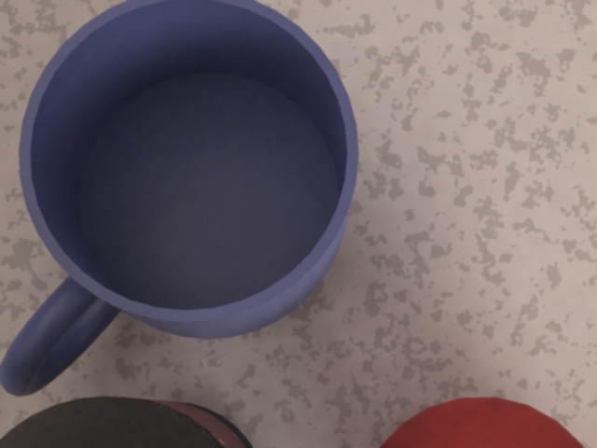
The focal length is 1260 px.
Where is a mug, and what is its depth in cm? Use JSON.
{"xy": [181, 176], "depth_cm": 40.1}
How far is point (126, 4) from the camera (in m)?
0.33
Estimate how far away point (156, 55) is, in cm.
37.8
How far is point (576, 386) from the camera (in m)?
0.40
